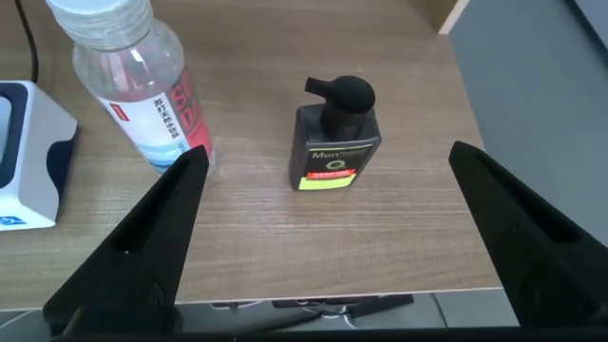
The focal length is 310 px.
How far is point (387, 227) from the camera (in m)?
0.314
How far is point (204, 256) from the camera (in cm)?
28.0
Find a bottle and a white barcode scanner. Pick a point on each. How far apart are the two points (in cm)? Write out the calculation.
Bottle: at (127, 55), depth ≈ 14.8 cm
White barcode scanner: at (39, 127), depth ≈ 25.1 cm
Gap in the image plane ≈ 13.4 cm
Depth gap = 25.1 − 14.8 = 10.3 cm
Distance = √(gap in the image plane² + depth gap²) = √(13.4² + 10.3²) = 16.9 cm
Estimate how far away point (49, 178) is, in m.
0.260
